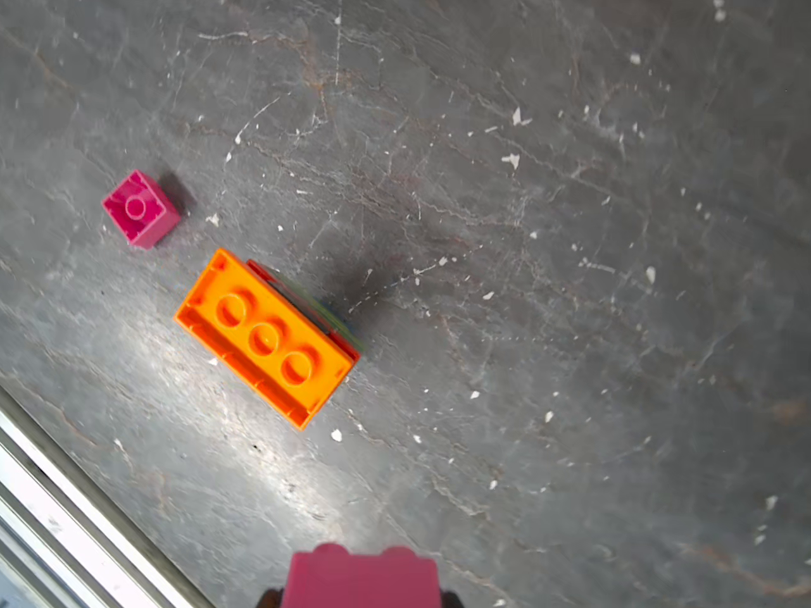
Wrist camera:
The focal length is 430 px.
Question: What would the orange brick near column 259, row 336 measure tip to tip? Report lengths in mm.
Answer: 65 mm.

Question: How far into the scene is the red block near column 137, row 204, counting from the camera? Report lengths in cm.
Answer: 26.9 cm.

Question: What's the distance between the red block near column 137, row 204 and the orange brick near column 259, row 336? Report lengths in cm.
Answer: 17.1 cm.

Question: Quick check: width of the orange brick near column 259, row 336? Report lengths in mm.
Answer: 33 mm.

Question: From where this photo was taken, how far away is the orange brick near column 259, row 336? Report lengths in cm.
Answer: 16.3 cm.

